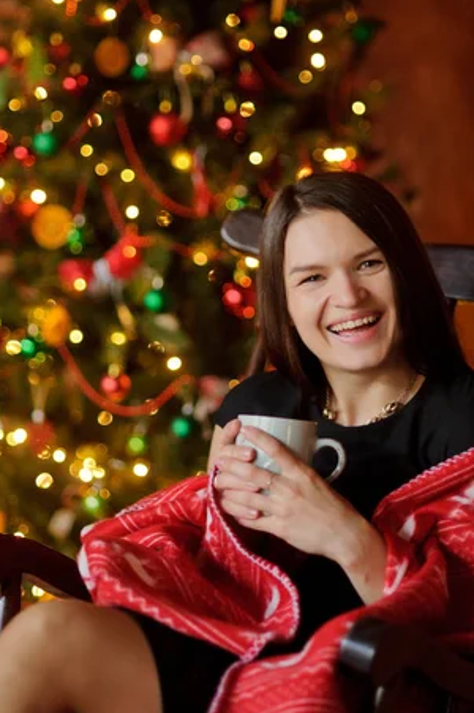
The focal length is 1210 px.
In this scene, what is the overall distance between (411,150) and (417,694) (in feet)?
7.50

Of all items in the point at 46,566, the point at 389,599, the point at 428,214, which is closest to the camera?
the point at 389,599

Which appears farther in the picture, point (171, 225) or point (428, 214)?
point (428, 214)

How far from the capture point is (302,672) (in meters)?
1.08

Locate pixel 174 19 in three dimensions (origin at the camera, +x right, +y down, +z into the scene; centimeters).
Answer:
(-12, -65, 231)

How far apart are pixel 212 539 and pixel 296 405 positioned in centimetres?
26

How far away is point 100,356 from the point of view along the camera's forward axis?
95.1 inches

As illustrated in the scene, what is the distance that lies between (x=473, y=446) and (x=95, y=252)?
4.00 ft

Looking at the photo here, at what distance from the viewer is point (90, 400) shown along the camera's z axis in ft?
8.00

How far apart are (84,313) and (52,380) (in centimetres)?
16

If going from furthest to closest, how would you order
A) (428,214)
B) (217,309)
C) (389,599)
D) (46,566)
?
(428,214)
(217,309)
(46,566)
(389,599)

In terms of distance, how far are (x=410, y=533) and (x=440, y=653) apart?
0.28 meters

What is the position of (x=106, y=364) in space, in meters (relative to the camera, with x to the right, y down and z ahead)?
(-0.26, 0.02, 2.41)

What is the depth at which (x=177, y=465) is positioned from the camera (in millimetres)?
2314

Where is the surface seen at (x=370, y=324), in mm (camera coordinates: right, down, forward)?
(154, -37, 1394)

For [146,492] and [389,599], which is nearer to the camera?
[389,599]

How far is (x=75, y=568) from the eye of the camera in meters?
1.42

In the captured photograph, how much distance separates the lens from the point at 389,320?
54.9 inches

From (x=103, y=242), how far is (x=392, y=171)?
0.59 metres

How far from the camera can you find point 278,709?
108 cm

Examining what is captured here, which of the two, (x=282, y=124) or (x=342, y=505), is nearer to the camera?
(x=342, y=505)

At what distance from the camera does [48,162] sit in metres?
2.36

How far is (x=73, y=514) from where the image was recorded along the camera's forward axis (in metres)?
2.36
